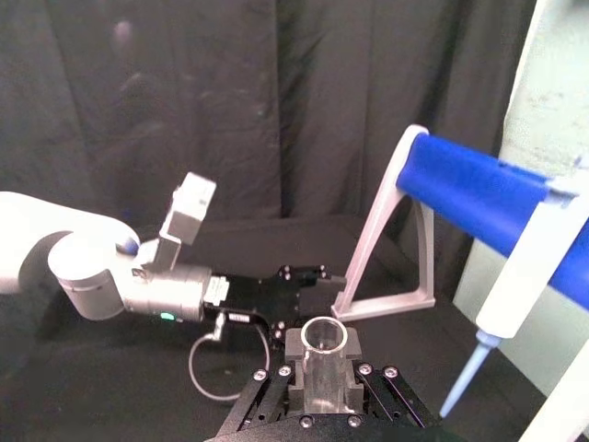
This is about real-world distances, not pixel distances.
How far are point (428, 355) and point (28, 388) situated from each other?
1.589ft

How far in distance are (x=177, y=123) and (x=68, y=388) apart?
0.486 meters

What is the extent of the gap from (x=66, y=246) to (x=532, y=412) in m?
0.537

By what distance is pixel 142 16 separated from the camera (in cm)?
62.0

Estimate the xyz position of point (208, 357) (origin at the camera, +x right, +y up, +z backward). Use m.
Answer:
(-0.107, -0.171, -0.452)

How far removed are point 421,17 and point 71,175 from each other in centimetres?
75.8

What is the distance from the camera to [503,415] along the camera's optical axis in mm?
407

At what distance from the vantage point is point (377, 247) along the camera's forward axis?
2.444 feet

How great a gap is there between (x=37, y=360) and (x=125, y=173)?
0.402 metres

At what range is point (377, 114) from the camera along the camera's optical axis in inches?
30.42

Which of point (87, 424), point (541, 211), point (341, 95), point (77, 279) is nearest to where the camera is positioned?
point (541, 211)

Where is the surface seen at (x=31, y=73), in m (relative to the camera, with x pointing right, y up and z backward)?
(-0.462, 0.262, -0.634)

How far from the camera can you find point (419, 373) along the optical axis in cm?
45.6

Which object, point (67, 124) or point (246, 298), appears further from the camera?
point (67, 124)

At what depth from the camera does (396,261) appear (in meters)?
0.697

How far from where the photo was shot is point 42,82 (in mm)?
642

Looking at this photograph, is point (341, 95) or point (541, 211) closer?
point (541, 211)

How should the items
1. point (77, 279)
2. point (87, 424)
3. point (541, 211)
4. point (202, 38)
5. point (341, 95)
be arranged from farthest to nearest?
point (341, 95) → point (202, 38) → point (87, 424) → point (77, 279) → point (541, 211)

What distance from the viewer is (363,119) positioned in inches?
30.46

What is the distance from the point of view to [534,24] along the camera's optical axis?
2.333 ft

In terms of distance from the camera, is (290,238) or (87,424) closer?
(87,424)

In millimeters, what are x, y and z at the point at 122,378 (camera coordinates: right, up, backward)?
(-200, -184, -420)

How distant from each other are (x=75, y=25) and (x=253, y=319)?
59.7 cm
